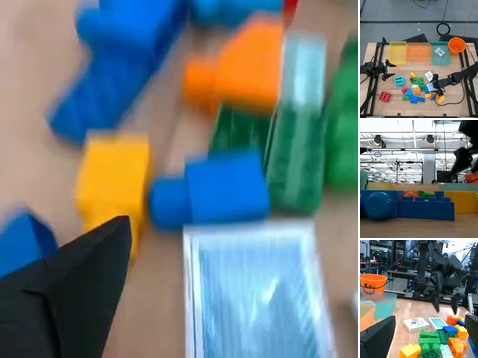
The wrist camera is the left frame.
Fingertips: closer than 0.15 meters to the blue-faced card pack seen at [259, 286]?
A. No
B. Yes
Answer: B
